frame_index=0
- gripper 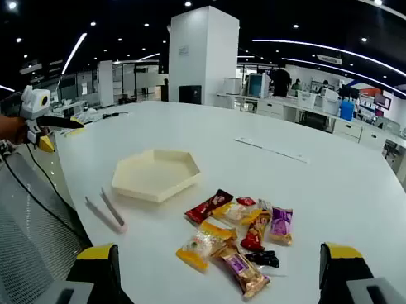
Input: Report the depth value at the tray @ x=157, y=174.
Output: 41.8 cm.
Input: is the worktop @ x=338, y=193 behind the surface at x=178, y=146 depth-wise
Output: No.
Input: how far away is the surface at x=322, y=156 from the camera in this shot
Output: 54.8 cm.
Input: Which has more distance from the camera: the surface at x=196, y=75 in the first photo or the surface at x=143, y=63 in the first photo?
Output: The surface at x=143, y=63 in the first photo.
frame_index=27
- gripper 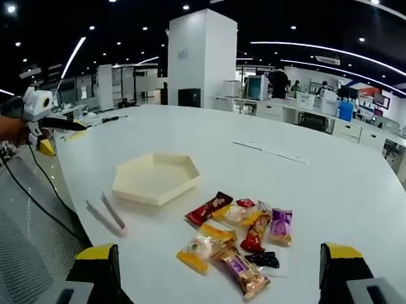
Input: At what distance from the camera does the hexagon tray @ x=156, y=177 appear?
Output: 42.5 cm.
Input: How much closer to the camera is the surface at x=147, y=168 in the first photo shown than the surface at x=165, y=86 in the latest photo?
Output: 340.5 cm.
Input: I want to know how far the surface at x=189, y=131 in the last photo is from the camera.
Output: 82.9 cm.
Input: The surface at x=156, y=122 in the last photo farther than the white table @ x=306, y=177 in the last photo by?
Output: 60.8 cm.
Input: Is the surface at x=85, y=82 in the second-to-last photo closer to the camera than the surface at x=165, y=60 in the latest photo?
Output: No.
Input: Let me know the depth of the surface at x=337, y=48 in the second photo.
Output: 308.9 cm.
